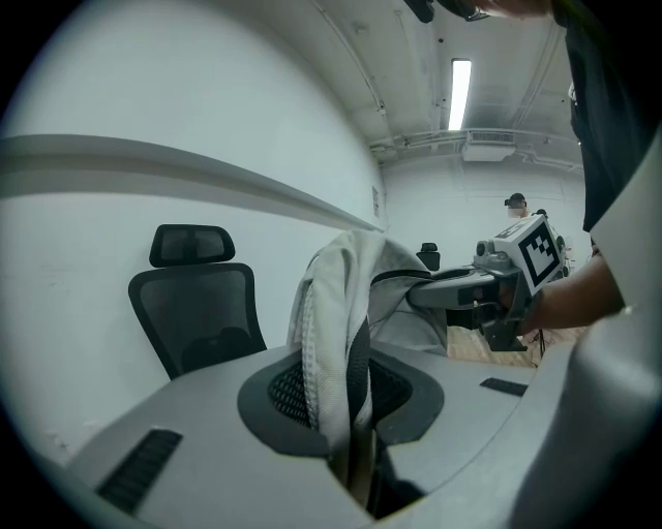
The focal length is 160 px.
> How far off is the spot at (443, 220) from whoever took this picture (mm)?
Close to 2512 mm.
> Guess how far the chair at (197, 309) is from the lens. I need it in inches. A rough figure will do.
The camera is 19 in from the chair at (197, 309).
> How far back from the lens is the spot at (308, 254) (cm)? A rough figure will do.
126 cm or so.
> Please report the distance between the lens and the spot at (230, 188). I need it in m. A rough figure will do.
That's 0.70 m.
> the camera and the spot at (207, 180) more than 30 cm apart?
yep
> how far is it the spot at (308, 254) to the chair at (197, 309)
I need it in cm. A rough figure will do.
I'd say 88 cm.
